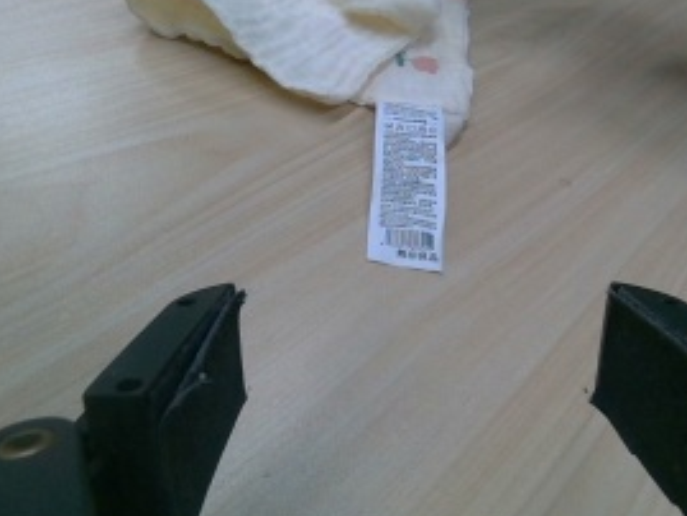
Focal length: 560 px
What's the actual width across the white care label? Round it. Use a full sentence.
To grasp the white care label, the gripper must open about 0.03 m.
